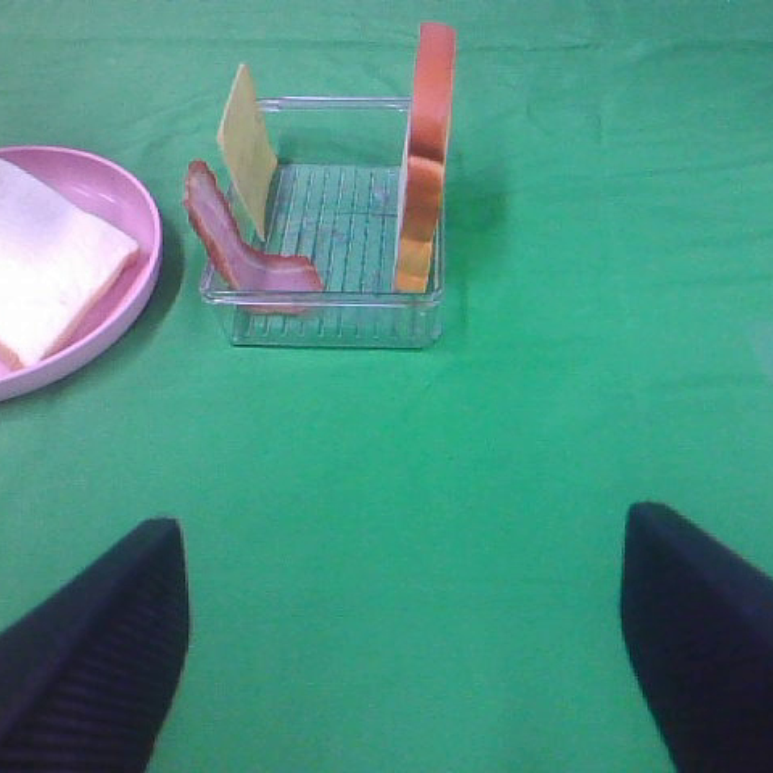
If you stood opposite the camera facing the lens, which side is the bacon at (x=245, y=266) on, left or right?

Right

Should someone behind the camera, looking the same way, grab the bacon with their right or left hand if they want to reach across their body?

Right

